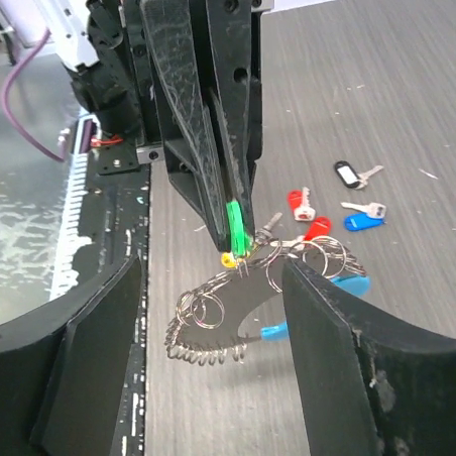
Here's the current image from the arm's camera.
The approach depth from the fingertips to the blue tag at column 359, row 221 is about 9.0 inches.
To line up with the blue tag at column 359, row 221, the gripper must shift right.
